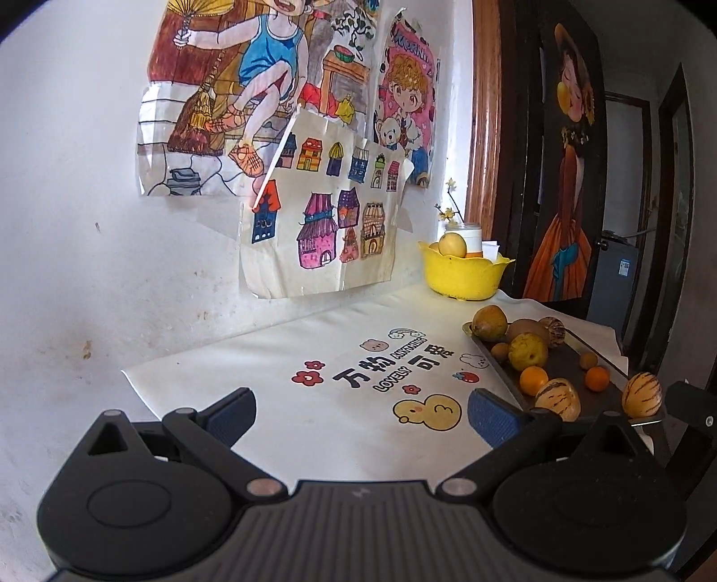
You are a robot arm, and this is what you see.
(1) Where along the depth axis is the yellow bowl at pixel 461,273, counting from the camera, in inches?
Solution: Maybe 25.1in.
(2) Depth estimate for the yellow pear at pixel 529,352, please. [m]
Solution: The camera is 0.348m from the yellow pear at pixel 529,352.
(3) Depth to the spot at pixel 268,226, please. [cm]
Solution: 40.4cm or so.
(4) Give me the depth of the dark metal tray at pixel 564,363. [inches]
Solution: Close to 16.0in.
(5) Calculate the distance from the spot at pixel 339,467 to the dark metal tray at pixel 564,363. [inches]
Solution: It comes to 14.3in.
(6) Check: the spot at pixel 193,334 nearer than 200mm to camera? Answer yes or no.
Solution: No.
